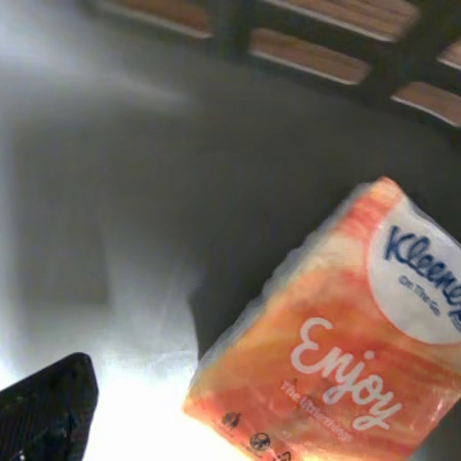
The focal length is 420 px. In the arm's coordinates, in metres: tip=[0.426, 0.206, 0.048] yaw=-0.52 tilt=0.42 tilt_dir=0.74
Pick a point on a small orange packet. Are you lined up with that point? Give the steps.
Small orange packet: pixel (351, 356)
Where the gripper would land: (285, 377)
Offset right in the image ≈ 0.014 m
Offset up in the image ≈ 0.007 m
Image right, in the arm's axes = (cos(yaw), sin(yaw)) = (cos(-0.52), sin(-0.52)) = (0.868, -0.497)
Image up, in the arm's axes = (-sin(yaw), cos(yaw)) = (0.497, 0.868)
Move = offset right × image right + offset up × image up = 0.014 × (0.868, -0.497) + 0.007 × (0.497, 0.868) = (0.016, -0.001) m
Target = tip + move = (0.426, 0.206) + (0.016, -0.001) = (0.442, 0.205) m
Length of the move = √(0.016² + (-0.001)²) = 0.016 m
Lined up (within 0.02 m)? 0.016 < 0.02, so yes
